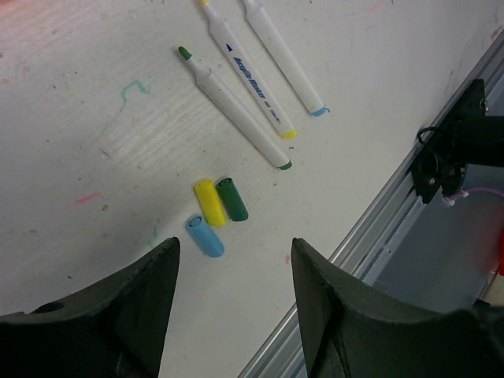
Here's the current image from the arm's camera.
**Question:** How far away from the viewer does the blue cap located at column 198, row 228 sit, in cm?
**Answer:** Maybe 19.6 centimeters.

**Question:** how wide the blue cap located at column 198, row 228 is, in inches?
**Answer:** Around 0.5 inches across.

